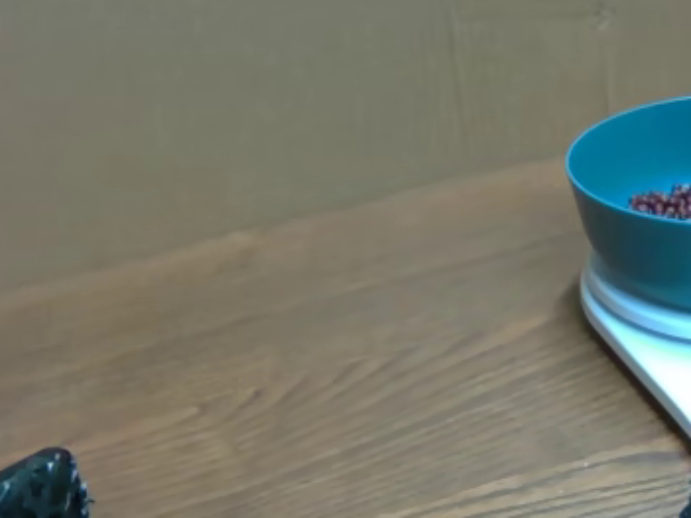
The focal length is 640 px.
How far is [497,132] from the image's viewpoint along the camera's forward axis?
2.019 feet

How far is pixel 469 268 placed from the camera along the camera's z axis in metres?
0.47

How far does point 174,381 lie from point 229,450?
91 mm

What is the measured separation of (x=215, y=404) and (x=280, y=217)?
0.27m

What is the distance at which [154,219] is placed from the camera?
2.031 feet

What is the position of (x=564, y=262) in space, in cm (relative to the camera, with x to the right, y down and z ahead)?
(15.7, 0.3, 44.7)

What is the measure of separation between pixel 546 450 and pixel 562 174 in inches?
13.07

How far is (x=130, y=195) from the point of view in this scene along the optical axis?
608 millimetres

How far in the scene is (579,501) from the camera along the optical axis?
0.910 ft

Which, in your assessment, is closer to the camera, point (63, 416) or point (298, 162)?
point (63, 416)

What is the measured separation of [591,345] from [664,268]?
0.09m

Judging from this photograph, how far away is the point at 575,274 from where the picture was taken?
1.407 feet

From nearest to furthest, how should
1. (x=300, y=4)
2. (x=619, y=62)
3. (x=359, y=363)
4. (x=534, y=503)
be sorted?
1. (x=534, y=503)
2. (x=359, y=363)
3. (x=300, y=4)
4. (x=619, y=62)

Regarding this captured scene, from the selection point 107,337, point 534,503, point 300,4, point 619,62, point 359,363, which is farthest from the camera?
point 619,62

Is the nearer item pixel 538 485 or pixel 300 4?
pixel 538 485

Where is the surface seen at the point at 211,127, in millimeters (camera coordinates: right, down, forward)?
(-119, -119, 587)

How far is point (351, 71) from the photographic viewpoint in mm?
578

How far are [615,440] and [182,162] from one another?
1.457ft

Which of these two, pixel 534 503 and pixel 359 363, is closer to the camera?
pixel 534 503

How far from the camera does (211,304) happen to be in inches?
20.15

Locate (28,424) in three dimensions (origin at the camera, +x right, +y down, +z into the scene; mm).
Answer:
(-204, 107, 429)

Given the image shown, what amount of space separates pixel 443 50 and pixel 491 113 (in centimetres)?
7.7

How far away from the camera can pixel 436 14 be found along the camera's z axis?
56.3cm
